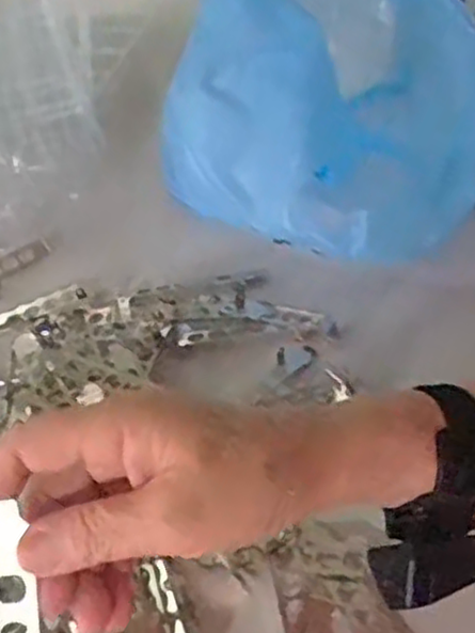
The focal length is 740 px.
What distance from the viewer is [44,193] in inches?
26.34

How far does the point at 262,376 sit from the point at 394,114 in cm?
28.7

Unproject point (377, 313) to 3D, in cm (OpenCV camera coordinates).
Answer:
(11.7, -0.3, 61.9)

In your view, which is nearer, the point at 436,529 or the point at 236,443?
the point at 236,443

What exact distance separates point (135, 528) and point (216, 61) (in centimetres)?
42.5

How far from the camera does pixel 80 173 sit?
670 mm

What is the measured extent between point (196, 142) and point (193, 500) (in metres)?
0.39

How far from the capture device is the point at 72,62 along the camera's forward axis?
755 millimetres

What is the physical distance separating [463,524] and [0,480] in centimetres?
21.4

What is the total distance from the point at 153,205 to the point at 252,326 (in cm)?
18.8

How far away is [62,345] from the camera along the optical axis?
0.57 metres

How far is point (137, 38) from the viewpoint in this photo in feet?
3.15

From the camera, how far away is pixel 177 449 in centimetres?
29.4

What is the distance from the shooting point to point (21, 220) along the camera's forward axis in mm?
672

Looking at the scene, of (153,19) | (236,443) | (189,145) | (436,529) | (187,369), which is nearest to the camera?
(236,443)

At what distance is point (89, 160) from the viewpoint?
0.67 metres

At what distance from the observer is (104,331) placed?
0.58 meters

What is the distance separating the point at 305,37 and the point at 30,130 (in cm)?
25.2

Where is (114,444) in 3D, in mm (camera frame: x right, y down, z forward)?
(-49, 51, 299)

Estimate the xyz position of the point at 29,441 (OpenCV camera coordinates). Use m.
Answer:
(-0.082, 0.049, 0.298)

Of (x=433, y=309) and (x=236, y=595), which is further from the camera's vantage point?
(x=433, y=309)

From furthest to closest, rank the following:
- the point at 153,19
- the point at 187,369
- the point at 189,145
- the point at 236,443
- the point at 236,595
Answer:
the point at 153,19 → the point at 189,145 → the point at 187,369 → the point at 236,595 → the point at 236,443

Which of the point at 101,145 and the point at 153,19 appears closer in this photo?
the point at 101,145
